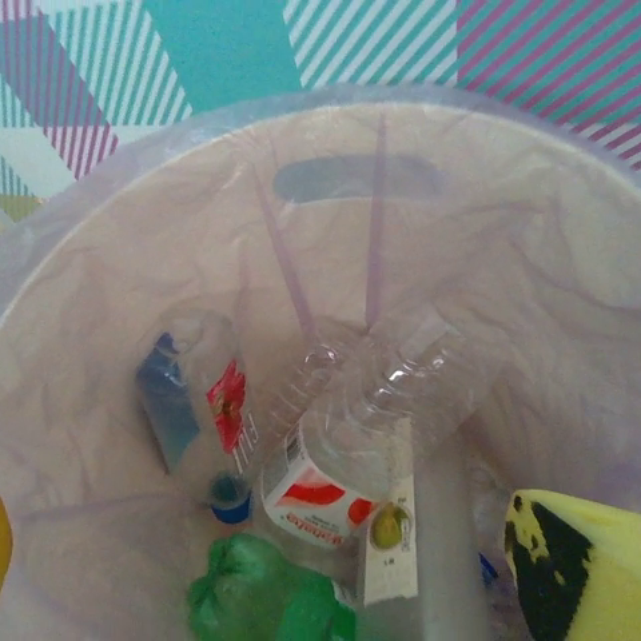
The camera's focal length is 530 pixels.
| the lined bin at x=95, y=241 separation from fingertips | 201 mm. |
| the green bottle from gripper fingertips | 231 mm. |
